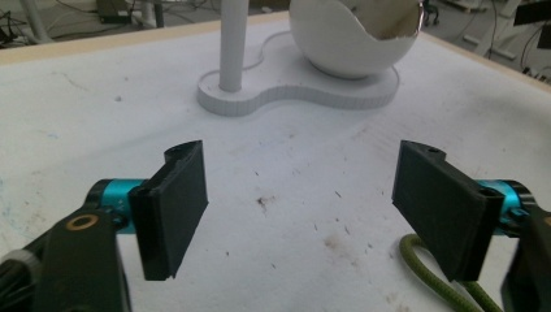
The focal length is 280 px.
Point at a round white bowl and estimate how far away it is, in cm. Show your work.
Pixel: (355, 35)
Edge pixels: (295, 39), (413, 39)
Size in the image = 413 − 295 = 118 px
True size ≈ 11.4 cm
Depth = focal length × true size / size in the image = 280 × 11.4 / 118 = 27.1 cm
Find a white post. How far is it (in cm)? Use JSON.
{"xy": [230, 81], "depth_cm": 24.7}
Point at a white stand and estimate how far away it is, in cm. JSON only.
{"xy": [282, 77], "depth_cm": 28.7}
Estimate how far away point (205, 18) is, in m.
2.061
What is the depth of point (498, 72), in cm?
45.2
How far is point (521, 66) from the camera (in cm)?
240.2
